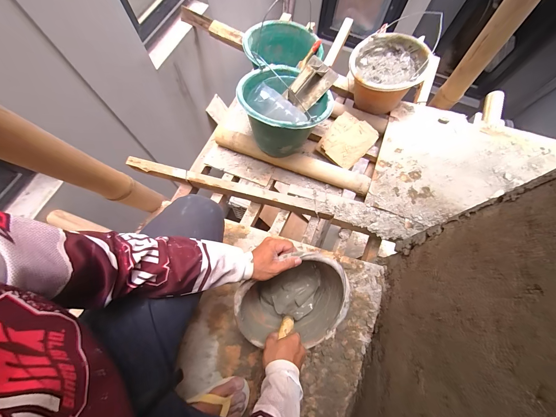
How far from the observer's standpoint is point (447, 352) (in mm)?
360

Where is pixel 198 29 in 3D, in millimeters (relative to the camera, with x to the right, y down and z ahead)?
(-384, -859, 1140)

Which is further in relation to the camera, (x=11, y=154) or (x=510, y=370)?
(x=11, y=154)

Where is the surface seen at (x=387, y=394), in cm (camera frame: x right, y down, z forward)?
(21.4, 36.4, 46.4)

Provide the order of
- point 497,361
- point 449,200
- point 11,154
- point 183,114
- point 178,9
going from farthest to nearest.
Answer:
point 183,114 → point 178,9 → point 449,200 → point 11,154 → point 497,361

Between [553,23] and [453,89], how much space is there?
1.452 meters

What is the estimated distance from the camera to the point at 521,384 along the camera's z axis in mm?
248

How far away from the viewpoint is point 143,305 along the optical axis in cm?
42.1

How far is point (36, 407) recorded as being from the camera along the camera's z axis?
19.3 cm

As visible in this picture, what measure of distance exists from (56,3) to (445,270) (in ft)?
4.373

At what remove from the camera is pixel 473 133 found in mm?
817

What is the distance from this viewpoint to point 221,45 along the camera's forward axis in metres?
1.213

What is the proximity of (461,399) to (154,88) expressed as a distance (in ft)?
4.734

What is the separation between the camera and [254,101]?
0.684 meters

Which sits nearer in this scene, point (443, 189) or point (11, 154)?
point (11, 154)

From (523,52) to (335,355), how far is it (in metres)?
2.328

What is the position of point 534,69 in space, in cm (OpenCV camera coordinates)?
(176.2, -95.8, 163.3)

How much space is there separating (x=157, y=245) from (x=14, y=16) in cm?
75.3

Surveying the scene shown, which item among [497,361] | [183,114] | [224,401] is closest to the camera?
[497,361]

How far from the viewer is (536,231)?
0.293 meters

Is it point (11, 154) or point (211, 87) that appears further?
point (211, 87)

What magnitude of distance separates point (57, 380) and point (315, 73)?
0.766 m

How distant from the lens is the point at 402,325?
50.1cm
